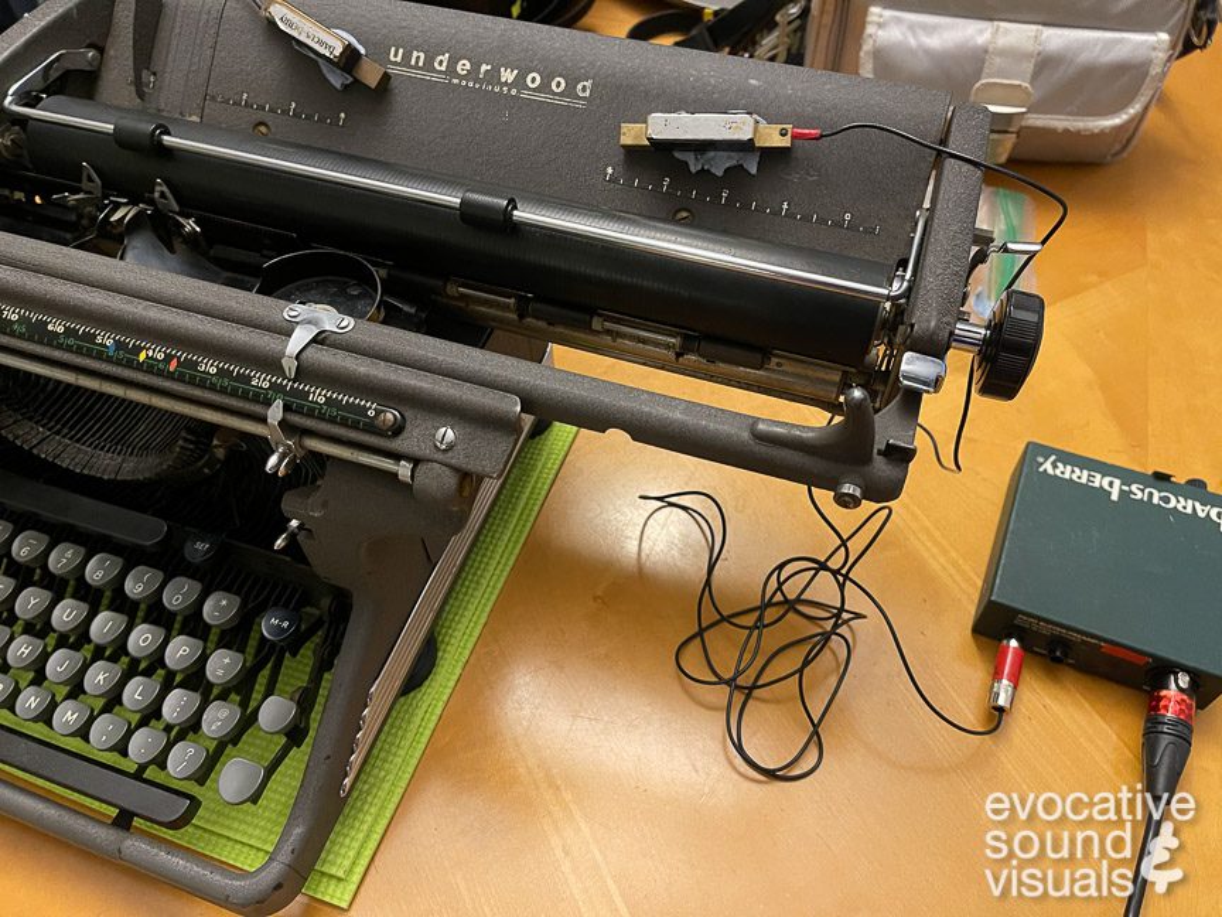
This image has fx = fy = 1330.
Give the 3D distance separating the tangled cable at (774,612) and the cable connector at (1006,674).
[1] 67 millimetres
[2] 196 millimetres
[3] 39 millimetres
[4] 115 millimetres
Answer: [4]
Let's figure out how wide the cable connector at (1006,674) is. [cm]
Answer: 1.2 centimetres
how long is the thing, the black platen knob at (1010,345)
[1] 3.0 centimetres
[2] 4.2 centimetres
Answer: [2]
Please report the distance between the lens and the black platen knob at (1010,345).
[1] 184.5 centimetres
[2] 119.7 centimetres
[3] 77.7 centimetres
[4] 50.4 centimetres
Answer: [4]
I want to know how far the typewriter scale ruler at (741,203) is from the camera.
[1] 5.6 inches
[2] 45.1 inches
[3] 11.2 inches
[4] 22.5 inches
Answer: [4]
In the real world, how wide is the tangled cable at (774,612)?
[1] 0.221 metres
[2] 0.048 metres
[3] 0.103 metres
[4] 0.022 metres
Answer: [3]
